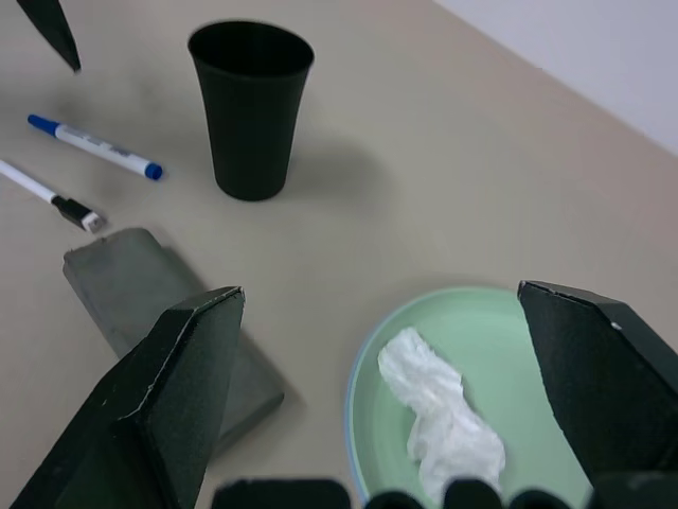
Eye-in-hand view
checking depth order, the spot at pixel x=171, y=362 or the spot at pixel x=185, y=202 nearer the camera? The spot at pixel x=171, y=362.
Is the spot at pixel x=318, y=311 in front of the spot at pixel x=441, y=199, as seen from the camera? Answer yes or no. Yes.
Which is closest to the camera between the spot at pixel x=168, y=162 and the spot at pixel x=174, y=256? The spot at pixel x=174, y=256.
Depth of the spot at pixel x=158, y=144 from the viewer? About 34 cm.
